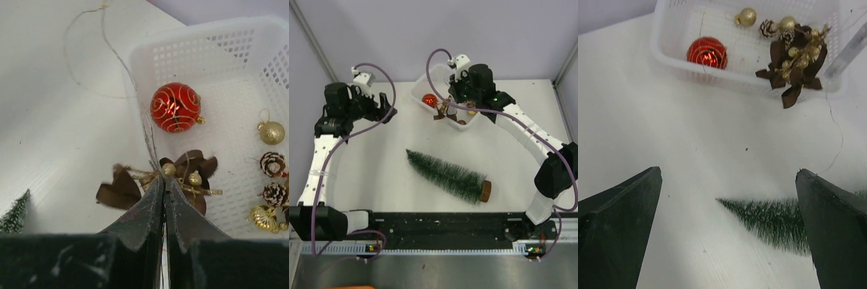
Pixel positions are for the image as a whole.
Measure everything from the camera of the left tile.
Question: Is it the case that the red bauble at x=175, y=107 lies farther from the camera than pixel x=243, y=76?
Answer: No.

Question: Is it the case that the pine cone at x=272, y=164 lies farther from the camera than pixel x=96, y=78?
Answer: No.

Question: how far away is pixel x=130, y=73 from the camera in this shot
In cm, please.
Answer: It's about 37.5 centimeters away.

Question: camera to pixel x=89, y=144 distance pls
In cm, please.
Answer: Around 45.3 centimeters.

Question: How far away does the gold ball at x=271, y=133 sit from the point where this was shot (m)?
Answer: 0.400 meters or so.

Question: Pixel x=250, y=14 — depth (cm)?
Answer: 41.8 centimeters, roughly.

